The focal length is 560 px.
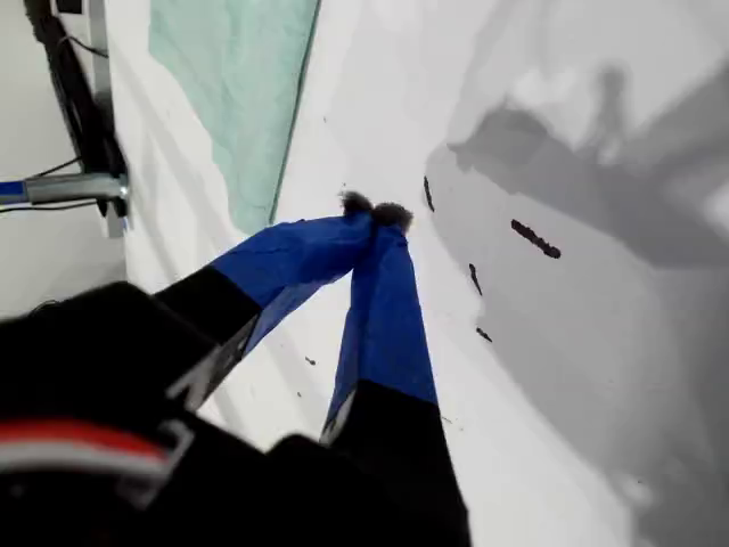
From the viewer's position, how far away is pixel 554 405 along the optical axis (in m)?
0.170

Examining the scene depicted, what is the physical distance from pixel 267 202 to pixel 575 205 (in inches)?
7.58

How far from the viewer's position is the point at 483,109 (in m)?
0.168

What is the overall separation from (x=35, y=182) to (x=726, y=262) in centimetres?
63.7

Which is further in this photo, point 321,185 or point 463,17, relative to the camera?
point 321,185

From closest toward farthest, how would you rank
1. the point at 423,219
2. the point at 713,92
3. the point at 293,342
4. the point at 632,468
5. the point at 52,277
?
1. the point at 713,92
2. the point at 632,468
3. the point at 423,219
4. the point at 293,342
5. the point at 52,277

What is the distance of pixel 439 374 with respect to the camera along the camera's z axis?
0.215 meters

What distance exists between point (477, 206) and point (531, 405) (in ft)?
0.214

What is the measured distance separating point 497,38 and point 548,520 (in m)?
0.150

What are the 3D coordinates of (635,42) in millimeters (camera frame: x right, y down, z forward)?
(62, -52, 127)

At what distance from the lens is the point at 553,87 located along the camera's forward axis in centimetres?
14.7

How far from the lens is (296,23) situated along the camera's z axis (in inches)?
9.00

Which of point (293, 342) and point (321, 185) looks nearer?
point (321, 185)

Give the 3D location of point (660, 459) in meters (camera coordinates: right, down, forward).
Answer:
(0.077, 0.048, 0.144)

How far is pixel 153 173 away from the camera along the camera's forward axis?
0.516 m

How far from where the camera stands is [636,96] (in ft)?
0.425

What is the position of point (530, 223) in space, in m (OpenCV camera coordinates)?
(0.049, -0.014, 0.163)

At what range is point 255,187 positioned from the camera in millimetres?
301

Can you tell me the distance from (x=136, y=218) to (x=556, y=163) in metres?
0.558

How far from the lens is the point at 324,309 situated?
292mm

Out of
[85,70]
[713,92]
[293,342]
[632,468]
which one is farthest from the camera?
[85,70]

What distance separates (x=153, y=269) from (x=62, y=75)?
21.7 centimetres

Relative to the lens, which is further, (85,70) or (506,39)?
(85,70)
